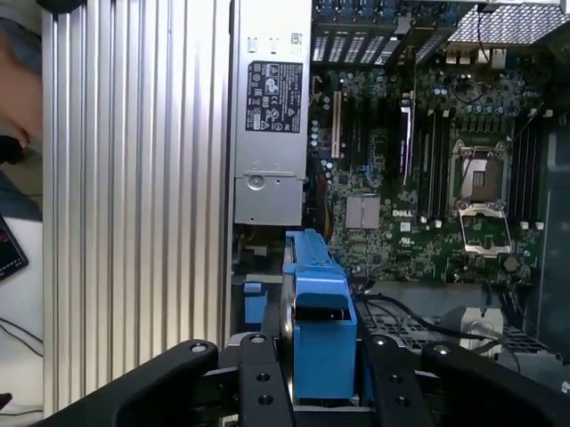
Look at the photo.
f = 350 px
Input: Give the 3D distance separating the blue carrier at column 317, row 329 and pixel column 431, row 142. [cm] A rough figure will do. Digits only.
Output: 41
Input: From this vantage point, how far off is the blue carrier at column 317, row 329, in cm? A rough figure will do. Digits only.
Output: 12
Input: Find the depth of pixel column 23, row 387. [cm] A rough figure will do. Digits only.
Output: 63
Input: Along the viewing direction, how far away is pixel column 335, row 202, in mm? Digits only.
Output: 476
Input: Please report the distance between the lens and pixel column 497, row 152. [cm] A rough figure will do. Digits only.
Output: 47
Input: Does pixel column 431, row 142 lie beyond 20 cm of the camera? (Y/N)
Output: Y
